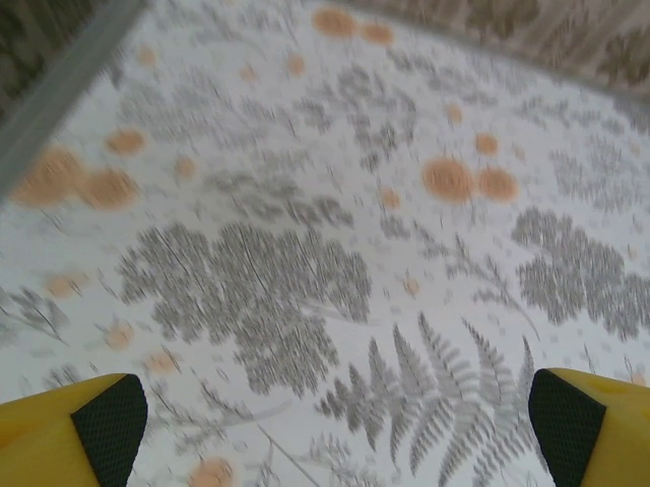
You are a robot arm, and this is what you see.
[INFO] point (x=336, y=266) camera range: 26.3 cm
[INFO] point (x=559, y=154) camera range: 33.5 cm
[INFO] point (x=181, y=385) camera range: 22.0 cm
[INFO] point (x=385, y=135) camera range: 31.4 cm
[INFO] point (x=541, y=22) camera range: 36.4 cm
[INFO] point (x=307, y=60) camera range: 33.3 cm
